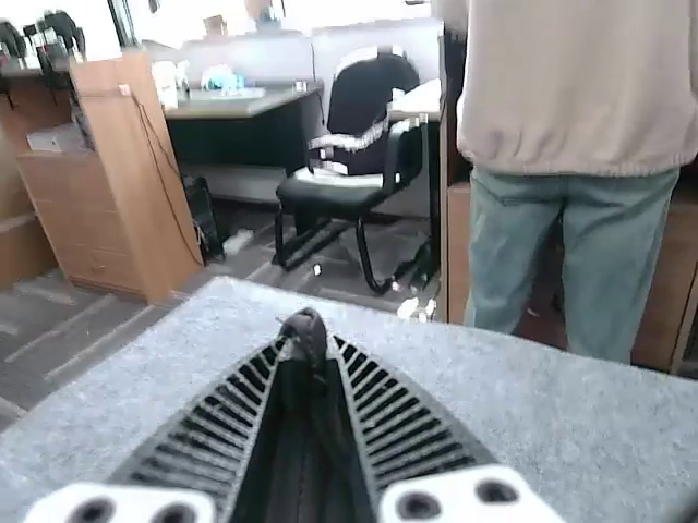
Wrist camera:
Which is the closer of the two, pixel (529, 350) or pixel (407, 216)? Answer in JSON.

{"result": "pixel (529, 350)"}

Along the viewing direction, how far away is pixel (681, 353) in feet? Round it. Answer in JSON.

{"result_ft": 4}

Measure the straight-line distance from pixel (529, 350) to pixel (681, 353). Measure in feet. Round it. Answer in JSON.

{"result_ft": 3}

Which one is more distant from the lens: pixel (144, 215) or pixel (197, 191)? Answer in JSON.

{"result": "pixel (197, 191)"}

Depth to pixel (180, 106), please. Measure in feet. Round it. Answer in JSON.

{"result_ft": 7}

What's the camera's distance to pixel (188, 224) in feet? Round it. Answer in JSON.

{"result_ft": 7}

